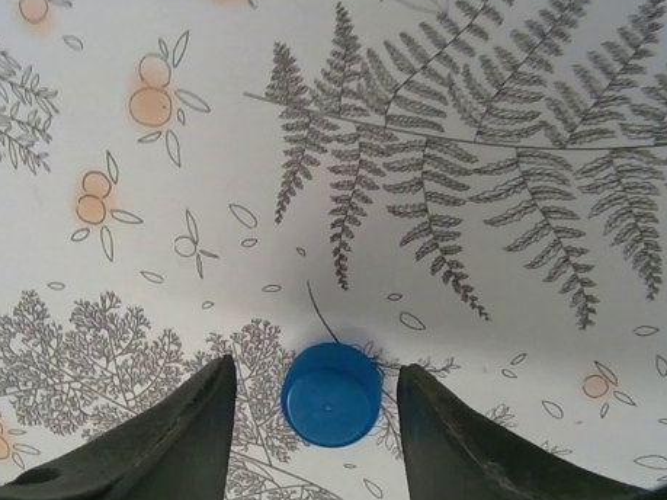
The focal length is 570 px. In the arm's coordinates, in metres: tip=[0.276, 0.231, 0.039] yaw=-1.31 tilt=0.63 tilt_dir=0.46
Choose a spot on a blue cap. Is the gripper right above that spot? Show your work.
Blue cap: at (333, 394)
Where the gripper would land: (315, 373)
Gap right in the image ≈ 0.006 m
Gap up in the image ≈ -0.003 m
Image right, in the arm's axes = (cos(yaw), sin(yaw)) = (cos(-1.31), sin(-1.31)) = (0.258, -0.966)
Image up, in the arm's axes = (-sin(yaw), cos(yaw)) = (0.966, 0.258)
Move = gap right * image right + gap up * image up = 0.006 * (0.258, -0.966) + (-0.003) * (0.966, 0.258) = (-0.001, -0.007) m
Target = tip + move = (0.276, 0.231) + (-0.001, -0.007) = (0.275, 0.224) m
Length of the move = sqrt((-0.001)^2 + (-0.007)^2) = 0.007 m
Lined up (within 0.02 m)? 0.007 < 0.02, so yes
